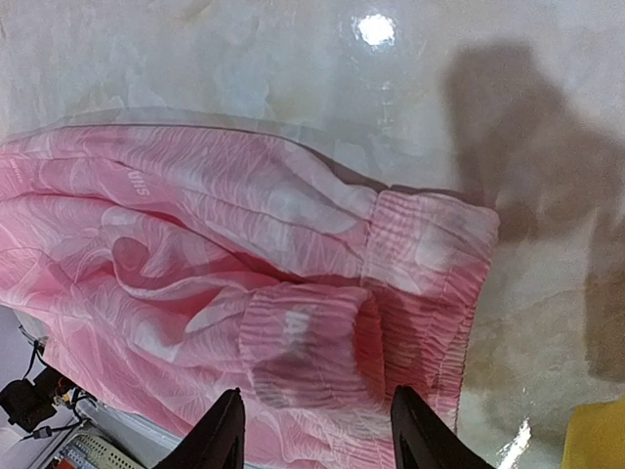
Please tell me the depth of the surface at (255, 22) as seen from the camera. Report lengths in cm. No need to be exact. The depth is 10 centimetres.
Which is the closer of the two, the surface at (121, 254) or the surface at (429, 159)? That would be the surface at (429, 159).
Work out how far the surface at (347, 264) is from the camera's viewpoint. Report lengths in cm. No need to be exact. It's about 11 centimetres away.
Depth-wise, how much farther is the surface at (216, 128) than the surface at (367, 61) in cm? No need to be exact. About 3 centimetres.
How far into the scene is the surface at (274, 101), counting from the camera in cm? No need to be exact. The depth is 12 centimetres.
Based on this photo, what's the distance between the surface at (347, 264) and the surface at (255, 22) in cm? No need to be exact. About 9 centimetres.
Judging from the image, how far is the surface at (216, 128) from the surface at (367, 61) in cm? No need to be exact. About 7 centimetres, straight-line.
